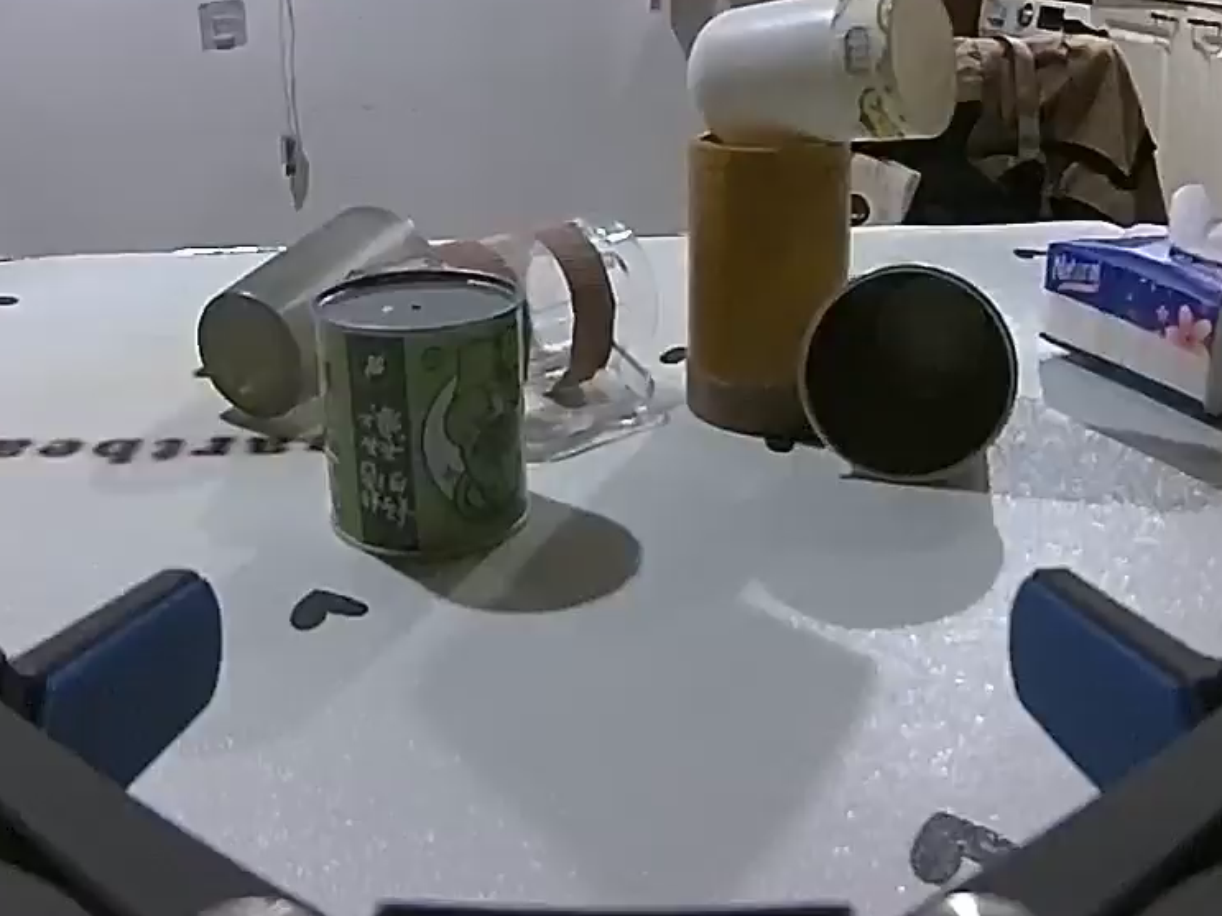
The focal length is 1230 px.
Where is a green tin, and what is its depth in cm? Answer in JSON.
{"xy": [420, 356], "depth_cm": 37.2}
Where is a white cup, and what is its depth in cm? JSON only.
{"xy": [841, 66], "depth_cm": 43.4}
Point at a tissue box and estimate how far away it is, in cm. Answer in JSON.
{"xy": [1216, 333], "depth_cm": 46.7}
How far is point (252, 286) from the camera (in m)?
0.499
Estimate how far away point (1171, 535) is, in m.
0.389
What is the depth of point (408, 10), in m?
1.319
